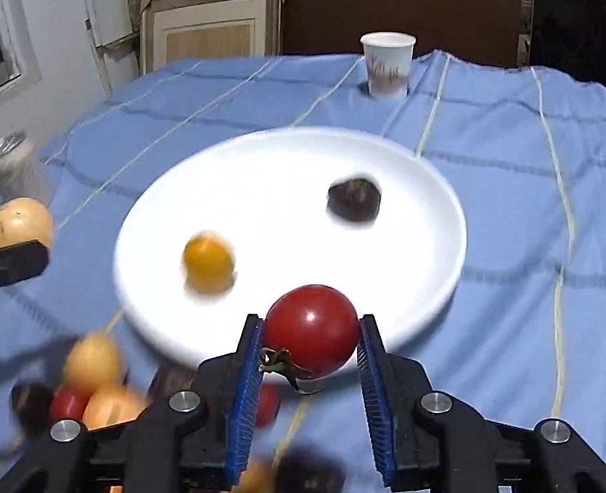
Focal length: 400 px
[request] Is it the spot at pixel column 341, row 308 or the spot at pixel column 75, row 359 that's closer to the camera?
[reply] the spot at pixel column 341, row 308
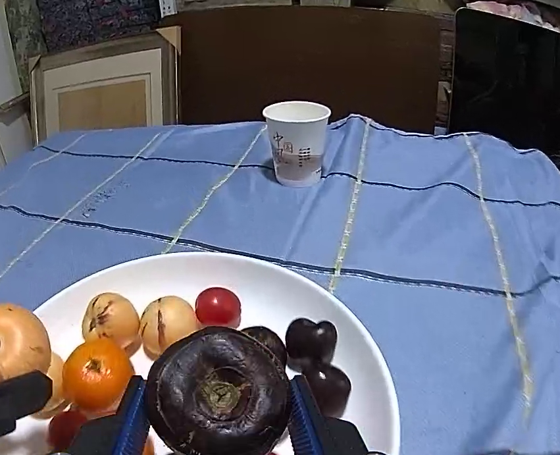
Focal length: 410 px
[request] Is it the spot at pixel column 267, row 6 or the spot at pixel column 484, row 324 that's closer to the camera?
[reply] the spot at pixel column 484, row 324
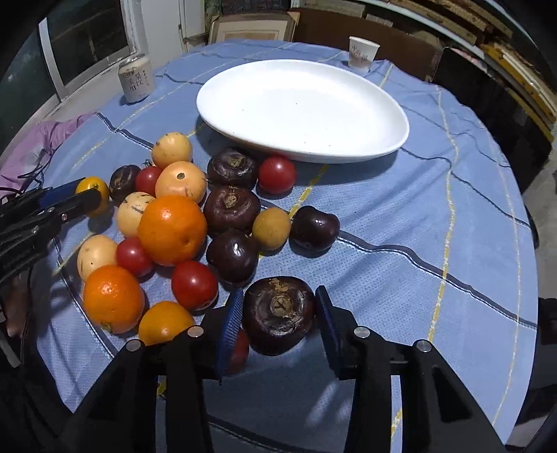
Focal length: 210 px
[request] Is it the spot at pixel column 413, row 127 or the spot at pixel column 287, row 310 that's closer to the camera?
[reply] the spot at pixel column 287, row 310
